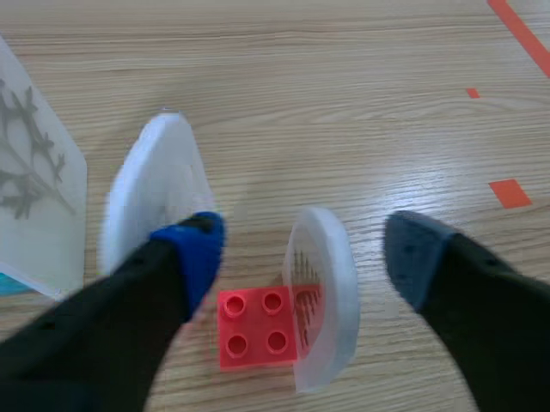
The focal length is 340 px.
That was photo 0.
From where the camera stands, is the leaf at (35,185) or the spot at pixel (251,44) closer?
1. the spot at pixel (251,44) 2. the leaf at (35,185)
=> 2.
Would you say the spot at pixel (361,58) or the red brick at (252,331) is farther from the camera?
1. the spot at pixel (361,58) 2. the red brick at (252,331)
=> 1.
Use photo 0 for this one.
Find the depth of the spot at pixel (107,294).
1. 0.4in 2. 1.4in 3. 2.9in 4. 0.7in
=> 3.
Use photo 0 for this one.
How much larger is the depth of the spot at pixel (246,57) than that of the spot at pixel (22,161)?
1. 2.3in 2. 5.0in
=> 2.
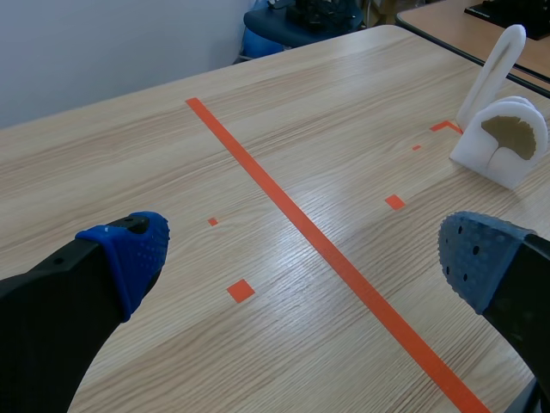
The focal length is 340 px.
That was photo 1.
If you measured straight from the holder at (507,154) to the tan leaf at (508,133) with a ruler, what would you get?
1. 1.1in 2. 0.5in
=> 1.
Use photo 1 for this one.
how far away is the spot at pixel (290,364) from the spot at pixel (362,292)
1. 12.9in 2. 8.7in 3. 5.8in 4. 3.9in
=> 4.
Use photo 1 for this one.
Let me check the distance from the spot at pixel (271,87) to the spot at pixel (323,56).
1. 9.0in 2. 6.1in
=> 2.
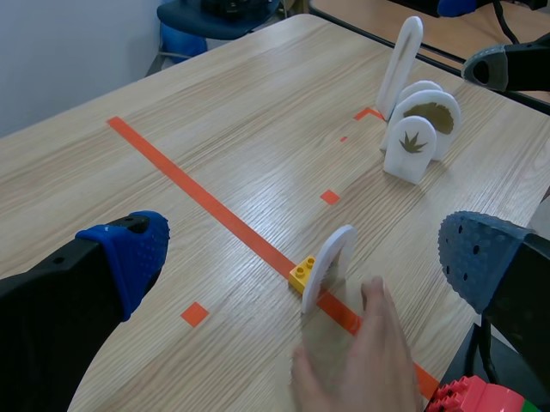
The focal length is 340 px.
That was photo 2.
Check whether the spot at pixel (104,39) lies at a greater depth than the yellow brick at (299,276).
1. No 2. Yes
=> 2.
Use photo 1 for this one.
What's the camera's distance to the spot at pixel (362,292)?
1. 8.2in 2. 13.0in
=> 2.
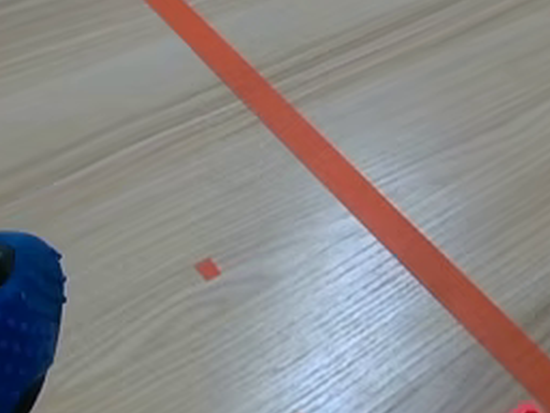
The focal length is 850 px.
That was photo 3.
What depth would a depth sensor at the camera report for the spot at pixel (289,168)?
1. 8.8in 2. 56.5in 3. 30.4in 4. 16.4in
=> 4.
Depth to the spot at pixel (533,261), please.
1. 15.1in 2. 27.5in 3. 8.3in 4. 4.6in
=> 1.
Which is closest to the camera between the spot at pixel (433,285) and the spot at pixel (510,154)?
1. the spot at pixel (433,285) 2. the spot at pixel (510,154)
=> 1.
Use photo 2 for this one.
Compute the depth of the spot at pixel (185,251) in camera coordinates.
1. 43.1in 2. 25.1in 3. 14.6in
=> 3.
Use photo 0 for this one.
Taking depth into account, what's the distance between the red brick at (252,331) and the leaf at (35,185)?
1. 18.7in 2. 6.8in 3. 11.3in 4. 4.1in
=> 4.
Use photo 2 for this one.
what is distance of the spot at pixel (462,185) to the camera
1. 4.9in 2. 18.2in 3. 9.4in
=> 2.
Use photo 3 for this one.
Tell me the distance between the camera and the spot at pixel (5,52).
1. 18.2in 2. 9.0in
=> 1.
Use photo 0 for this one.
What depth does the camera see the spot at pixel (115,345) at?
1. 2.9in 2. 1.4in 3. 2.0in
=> 1.
